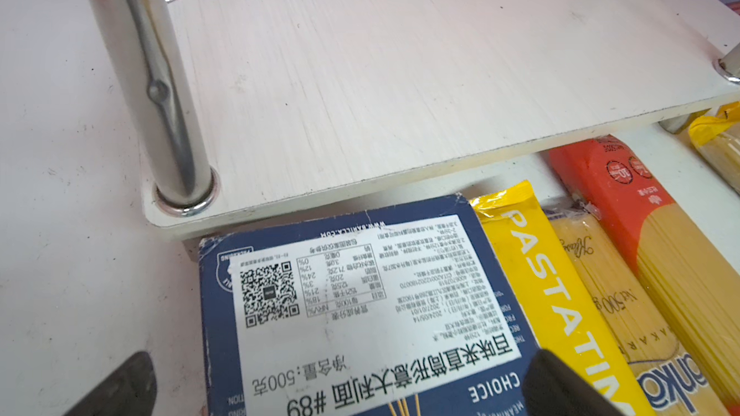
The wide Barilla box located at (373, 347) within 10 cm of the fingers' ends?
yep

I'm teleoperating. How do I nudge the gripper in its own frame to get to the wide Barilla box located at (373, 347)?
right: 1.5 cm, then down: 4.2 cm, then forward: 4.1 cm

